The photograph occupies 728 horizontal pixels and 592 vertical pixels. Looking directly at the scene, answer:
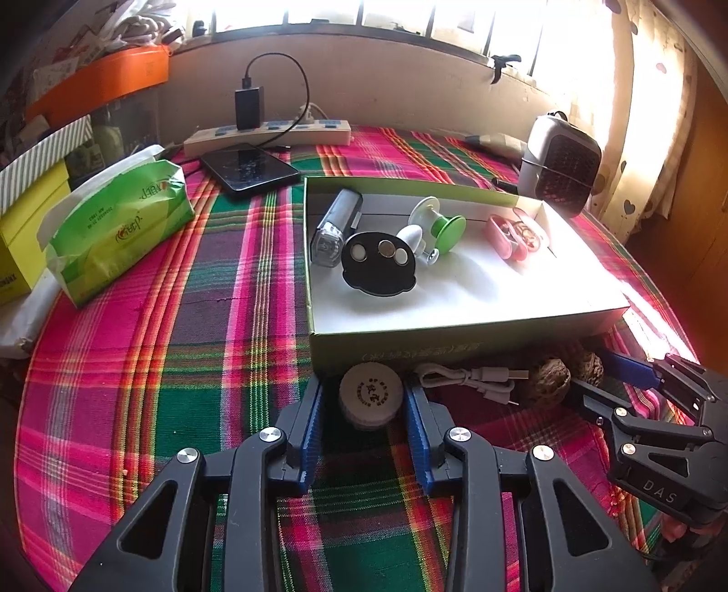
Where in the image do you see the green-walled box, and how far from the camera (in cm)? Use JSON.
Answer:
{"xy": [387, 353], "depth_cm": 11.9}

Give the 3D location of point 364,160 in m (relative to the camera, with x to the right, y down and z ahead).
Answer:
(0.001, -0.184, 0.312)

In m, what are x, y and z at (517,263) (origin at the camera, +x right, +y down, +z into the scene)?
(0.131, -0.040, 0.213)

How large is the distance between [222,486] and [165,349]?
0.100m

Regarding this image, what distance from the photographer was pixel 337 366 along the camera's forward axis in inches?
4.79

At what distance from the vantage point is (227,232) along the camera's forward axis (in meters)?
0.197

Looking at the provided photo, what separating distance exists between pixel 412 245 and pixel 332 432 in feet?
0.400

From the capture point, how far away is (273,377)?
0.423ft

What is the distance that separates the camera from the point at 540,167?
0.264 metres

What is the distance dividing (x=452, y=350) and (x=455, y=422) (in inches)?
1.42

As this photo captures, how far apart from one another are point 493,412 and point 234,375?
0.133m

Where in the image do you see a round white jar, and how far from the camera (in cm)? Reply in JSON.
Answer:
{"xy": [371, 400], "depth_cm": 11.3}

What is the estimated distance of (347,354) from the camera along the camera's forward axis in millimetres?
116

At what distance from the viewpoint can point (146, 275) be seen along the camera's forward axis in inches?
6.32

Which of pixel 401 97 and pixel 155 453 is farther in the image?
pixel 401 97

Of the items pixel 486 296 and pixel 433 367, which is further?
pixel 486 296

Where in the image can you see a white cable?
[473, 381]

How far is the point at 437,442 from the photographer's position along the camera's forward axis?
0.076 metres

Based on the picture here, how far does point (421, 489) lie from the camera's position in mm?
102

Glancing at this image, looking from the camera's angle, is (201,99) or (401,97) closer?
(201,99)
